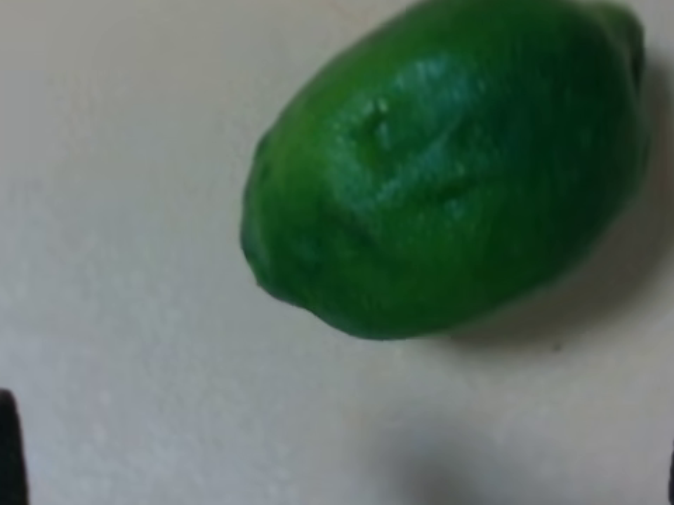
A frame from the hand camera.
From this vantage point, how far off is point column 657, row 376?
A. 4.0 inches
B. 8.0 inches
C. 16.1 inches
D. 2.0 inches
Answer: B
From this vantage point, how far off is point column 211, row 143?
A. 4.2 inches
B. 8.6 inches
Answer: B
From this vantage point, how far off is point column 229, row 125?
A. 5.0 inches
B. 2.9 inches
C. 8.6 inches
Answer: C
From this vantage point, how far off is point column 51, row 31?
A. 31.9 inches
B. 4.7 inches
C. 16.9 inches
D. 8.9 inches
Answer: D
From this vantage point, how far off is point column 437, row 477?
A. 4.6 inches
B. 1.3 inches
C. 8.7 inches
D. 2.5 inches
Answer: C
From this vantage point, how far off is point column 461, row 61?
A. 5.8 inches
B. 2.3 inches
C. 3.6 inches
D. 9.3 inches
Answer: A
